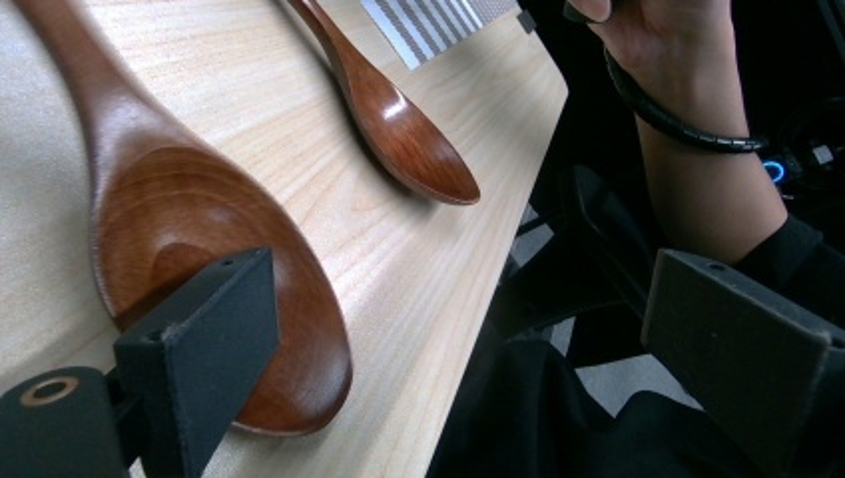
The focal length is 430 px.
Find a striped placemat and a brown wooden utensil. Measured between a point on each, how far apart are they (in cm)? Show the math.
Striped placemat: pixel (423, 24), depth ≈ 24.4 cm
Brown wooden utensil: pixel (184, 212), depth ≈ 8.5 cm
Gap in the image plane ≈ 12.5 cm
Depth gap = 24.4 − 8.5 = 15.9 cm
Straight-line distance = √(gap in the image plane² + depth gap²) = √(12.5² + 15.9²) = 20.2 cm
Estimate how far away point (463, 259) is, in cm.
17.9
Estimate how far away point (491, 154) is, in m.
0.243
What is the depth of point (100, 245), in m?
0.077
